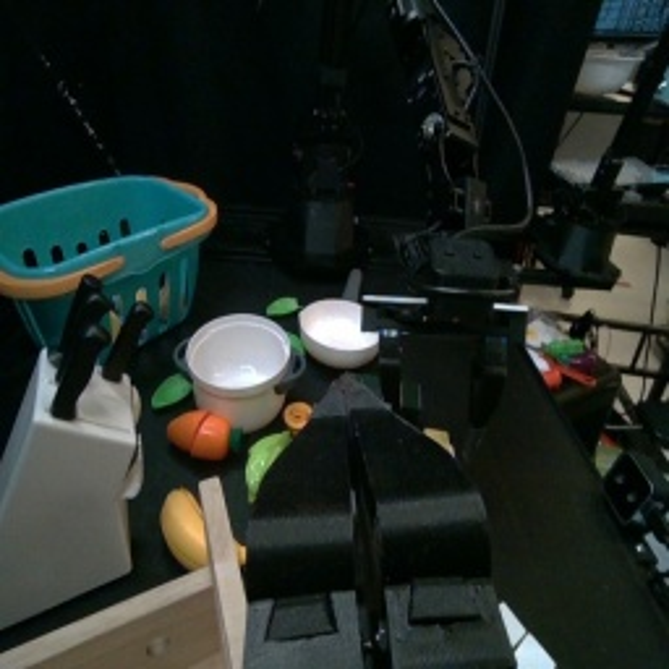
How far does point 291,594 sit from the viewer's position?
70mm

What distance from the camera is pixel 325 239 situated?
83.7 cm

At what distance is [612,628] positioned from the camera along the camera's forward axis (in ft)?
1.311

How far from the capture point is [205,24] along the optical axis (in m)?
0.876

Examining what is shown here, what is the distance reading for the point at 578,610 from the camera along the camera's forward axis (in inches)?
16.11

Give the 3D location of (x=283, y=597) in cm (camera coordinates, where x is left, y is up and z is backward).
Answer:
(0.9, -3.3, -7.0)

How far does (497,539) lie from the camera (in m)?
0.071

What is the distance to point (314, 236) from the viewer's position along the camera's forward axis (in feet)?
2.744

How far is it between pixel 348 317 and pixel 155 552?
16.08 inches

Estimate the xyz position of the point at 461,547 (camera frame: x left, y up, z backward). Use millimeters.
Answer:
(-22, -28, -72)

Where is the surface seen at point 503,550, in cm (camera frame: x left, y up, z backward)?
(-2.9, -2.8, -7.1)

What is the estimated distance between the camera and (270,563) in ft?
0.229

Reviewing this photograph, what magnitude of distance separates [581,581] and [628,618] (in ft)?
0.144

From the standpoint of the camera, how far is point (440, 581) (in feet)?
0.233
